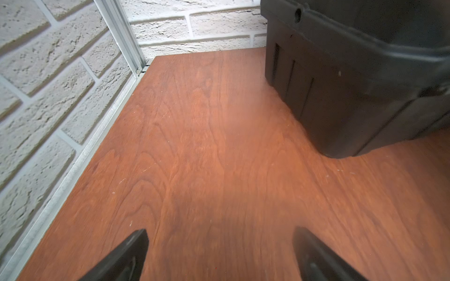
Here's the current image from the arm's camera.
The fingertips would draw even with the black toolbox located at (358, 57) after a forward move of 5.4 cm.
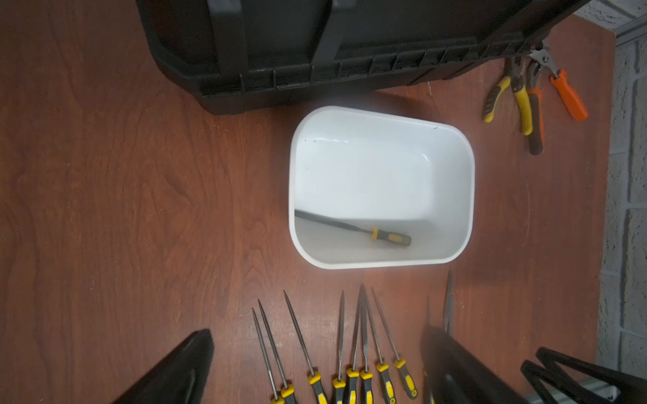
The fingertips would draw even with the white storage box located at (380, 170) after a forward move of 25.5 cm.
